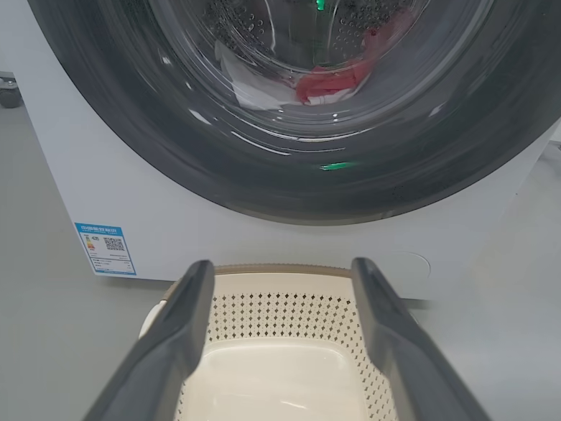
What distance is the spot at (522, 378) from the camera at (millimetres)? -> Approx. 551 millimetres
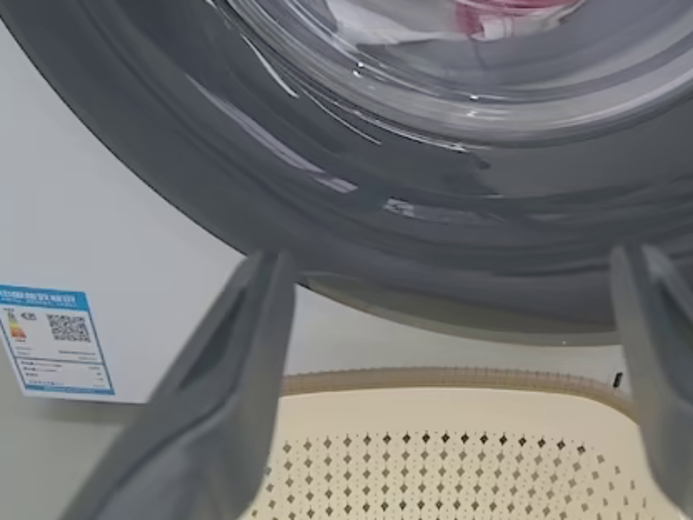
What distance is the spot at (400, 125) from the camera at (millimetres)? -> Approx. 389 millimetres
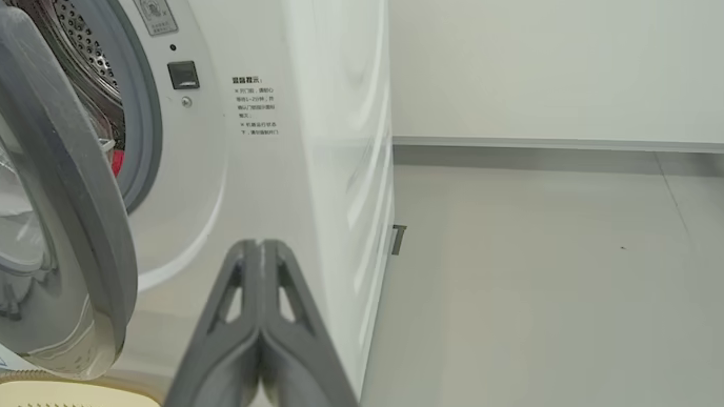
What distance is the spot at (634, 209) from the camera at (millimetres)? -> Approx. 996 millimetres
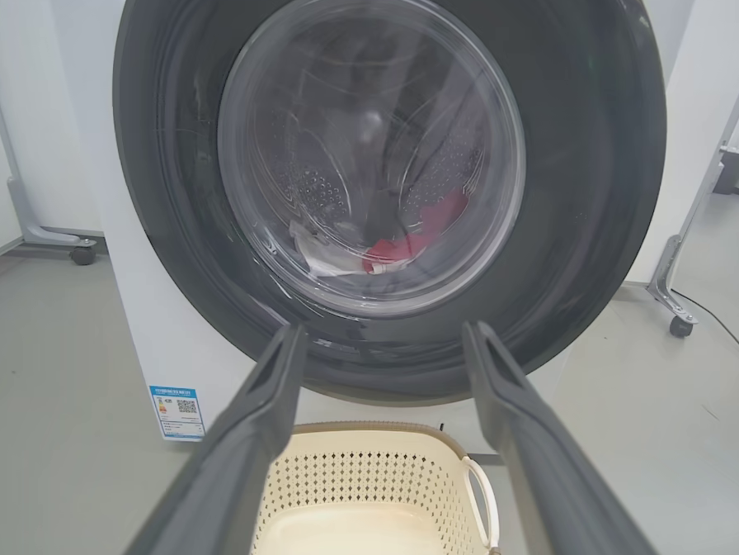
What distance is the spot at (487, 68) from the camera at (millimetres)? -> Approx. 370 millimetres
